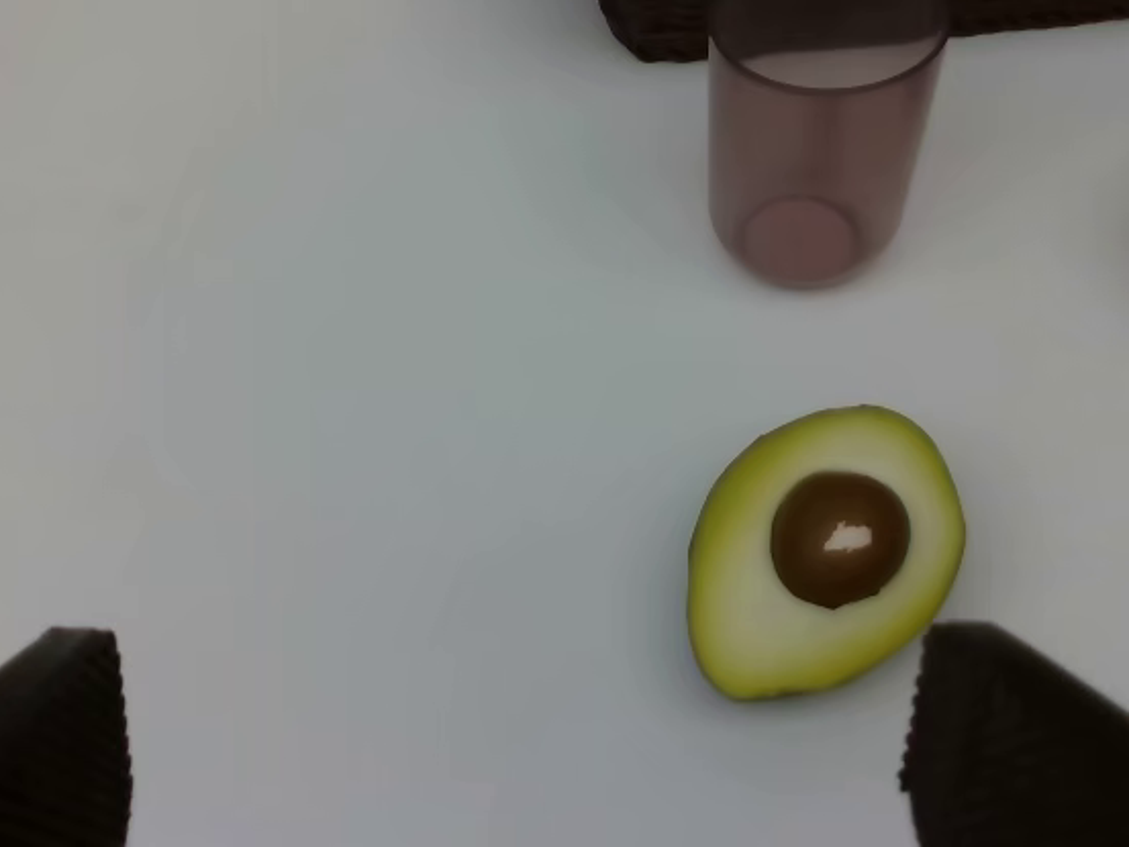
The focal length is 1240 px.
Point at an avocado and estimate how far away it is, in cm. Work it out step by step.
Pixel: (827, 550)
Endpoints: (689, 616), (953, 484)
Size in the image = √((953 - 689)² + (616 - 484)²) = 295 px
True size ≈ 8.1 cm
Depth = focal length · true size / size in the image = 1240 · 8.1 / 295 = 34.0 cm
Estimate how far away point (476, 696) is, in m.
0.36
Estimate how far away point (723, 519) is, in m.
0.34
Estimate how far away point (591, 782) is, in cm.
34.6
